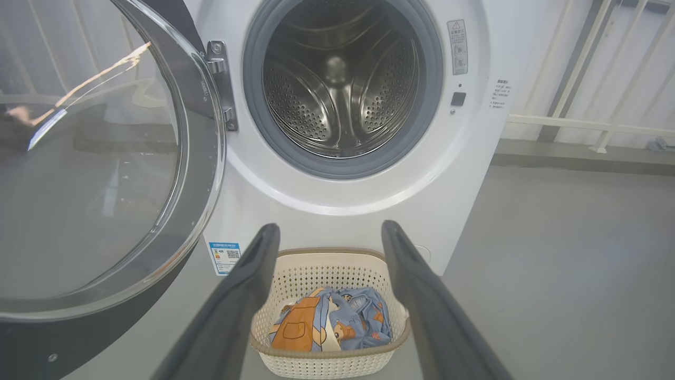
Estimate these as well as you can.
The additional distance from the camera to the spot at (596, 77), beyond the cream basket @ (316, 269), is 64.1 centimetres.
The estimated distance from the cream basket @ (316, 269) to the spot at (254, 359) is 19.7 centimetres.
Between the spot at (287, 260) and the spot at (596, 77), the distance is 166.0 centimetres.
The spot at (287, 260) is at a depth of 55.1 centimetres.
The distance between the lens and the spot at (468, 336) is 6.1 centimetres.
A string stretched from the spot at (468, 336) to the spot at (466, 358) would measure 0.5 centimetres.
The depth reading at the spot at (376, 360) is 39.7 centimetres.
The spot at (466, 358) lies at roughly 5.8 centimetres from the camera.
